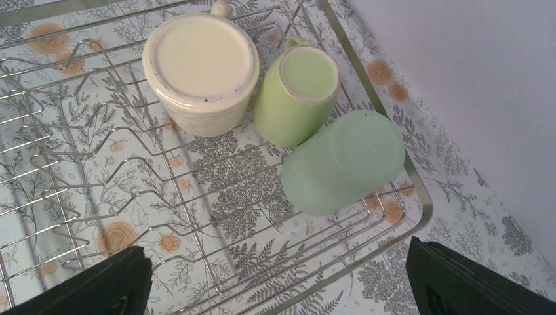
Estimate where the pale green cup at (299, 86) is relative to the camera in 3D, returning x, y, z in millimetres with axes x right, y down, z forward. [18, -63, 242]
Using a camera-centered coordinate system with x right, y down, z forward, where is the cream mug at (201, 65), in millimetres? [-68, -83, 247]
